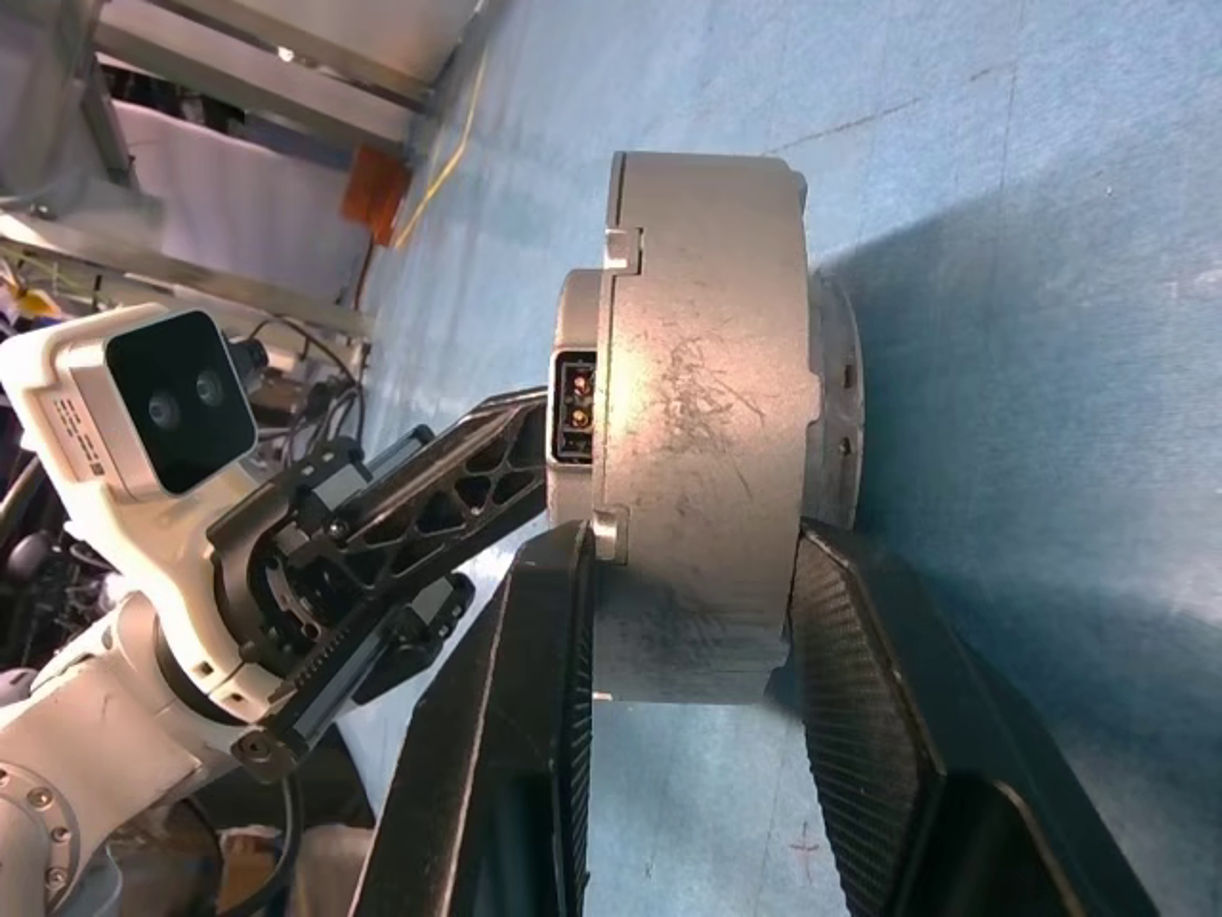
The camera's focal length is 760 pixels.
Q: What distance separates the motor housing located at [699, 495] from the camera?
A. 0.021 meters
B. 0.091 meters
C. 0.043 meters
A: B. 0.091 meters
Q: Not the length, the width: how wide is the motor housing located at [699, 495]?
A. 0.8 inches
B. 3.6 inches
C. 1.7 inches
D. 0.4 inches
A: C. 1.7 inches
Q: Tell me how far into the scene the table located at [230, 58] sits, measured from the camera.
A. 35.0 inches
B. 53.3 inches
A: A. 35.0 inches
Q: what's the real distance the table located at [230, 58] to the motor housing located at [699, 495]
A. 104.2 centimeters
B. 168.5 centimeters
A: A. 104.2 centimeters
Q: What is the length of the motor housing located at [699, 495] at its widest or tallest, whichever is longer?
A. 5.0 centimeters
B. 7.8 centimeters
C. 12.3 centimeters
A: B. 7.8 centimeters
